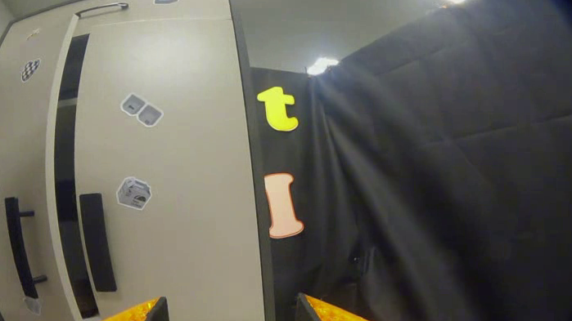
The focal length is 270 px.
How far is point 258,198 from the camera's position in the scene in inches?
14.00

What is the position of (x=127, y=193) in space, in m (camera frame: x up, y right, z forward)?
(-0.039, -0.180, 0.256)

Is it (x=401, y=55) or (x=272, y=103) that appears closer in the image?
(x=401, y=55)

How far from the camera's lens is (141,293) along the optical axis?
0.792 ft

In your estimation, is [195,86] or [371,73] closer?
[195,86]

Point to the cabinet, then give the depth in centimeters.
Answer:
[188,217], 29.5 centimeters

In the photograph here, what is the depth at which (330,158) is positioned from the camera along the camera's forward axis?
4.150 ft

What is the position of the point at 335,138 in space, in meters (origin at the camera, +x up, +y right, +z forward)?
(0.126, 0.249, 1.277)

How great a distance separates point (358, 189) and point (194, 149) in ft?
3.01

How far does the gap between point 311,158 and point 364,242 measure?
0.51 meters

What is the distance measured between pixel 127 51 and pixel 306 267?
111.5 centimetres

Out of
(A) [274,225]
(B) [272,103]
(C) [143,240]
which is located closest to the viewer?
(C) [143,240]

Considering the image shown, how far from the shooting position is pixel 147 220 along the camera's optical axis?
26.5 cm

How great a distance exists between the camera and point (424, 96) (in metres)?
0.85

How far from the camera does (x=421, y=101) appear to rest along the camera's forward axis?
33.82 inches

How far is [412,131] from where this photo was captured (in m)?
0.89

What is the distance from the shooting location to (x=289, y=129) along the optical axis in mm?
1278

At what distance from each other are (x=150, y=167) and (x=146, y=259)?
0.419 feet
